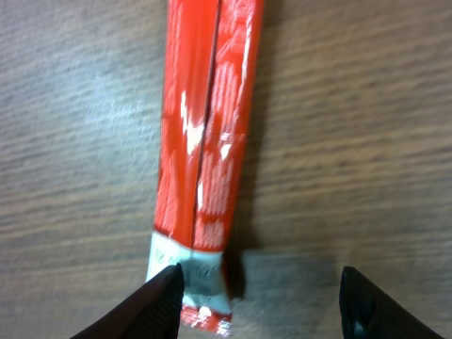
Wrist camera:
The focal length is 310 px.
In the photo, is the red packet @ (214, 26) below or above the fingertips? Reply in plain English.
The red packet @ (214, 26) appears above the fingertips in the photo.

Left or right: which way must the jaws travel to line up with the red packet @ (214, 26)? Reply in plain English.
The side of the gripper that the red packet is on is the left.

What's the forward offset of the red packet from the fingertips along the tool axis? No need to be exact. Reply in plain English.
The remaining forward travel before the fingers are even with the red packet is 2 cm.

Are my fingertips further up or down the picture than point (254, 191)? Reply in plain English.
In the picture, the fingertips appear further down.

